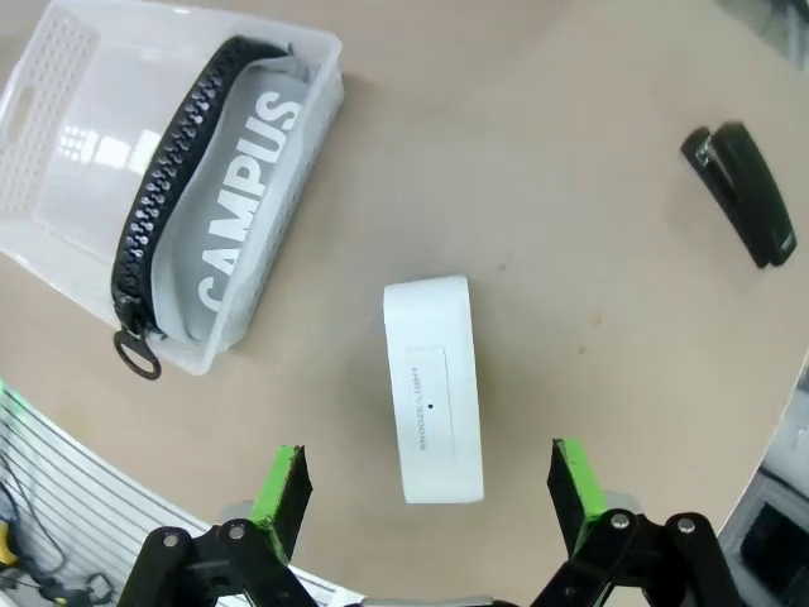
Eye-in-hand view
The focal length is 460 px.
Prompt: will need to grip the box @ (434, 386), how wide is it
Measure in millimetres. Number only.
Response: 46

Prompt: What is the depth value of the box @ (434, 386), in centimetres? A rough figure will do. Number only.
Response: 25

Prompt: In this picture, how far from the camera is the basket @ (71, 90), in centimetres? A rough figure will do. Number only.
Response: 31

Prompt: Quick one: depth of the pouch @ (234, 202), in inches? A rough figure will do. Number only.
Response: 11

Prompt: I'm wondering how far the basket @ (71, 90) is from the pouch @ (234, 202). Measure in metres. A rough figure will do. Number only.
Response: 0.25

